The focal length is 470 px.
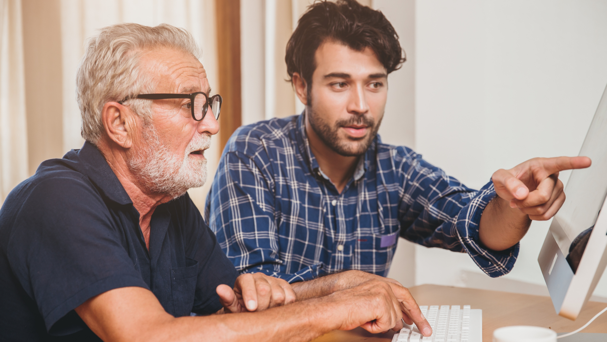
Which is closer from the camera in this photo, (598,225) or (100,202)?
(598,225)

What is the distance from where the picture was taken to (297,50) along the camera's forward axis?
171 cm

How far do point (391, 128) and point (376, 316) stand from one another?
1.70 metres

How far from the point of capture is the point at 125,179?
0.96 m

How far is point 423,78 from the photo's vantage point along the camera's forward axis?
2.27 m

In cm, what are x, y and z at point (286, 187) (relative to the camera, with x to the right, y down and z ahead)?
(-5, 5, 147)

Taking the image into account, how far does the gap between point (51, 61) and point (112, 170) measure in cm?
118

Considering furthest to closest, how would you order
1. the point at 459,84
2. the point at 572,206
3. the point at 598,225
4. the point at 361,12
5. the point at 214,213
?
the point at 459,84, the point at 361,12, the point at 214,213, the point at 572,206, the point at 598,225

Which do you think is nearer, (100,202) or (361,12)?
(100,202)

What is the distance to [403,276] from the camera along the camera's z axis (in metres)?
2.44

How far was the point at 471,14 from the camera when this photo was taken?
2.09m

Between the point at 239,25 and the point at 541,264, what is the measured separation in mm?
2039

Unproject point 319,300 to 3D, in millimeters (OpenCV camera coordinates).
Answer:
(26, 219, 790)

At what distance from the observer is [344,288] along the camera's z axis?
39.0 inches

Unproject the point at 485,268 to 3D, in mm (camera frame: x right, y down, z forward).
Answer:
(481, 258, 1237)

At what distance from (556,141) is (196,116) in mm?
1462

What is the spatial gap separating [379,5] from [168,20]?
106cm

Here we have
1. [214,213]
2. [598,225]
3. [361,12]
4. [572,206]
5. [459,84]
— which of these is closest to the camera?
[598,225]

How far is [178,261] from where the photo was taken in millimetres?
1049

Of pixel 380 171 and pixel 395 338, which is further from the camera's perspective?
pixel 380 171

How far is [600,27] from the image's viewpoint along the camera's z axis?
170cm

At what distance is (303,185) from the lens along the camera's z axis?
150 cm

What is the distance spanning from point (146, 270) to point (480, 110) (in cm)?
164
